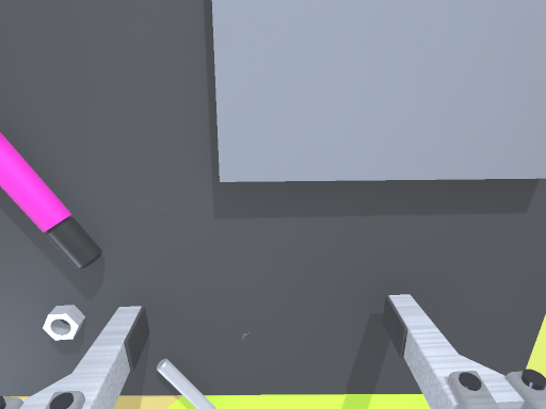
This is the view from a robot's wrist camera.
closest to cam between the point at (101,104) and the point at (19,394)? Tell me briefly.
The point at (101,104) is closest.
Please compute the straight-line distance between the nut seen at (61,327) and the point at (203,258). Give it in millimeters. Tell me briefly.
It comes to 52 millimeters.
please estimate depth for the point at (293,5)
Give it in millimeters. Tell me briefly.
I'd say 82 millimeters.
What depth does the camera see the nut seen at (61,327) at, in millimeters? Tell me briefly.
The camera is 110 millimeters from the nut seen at (61,327).
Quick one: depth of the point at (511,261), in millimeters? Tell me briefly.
Close to 117 millimeters.
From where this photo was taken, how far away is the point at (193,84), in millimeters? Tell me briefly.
It's about 93 millimeters away.
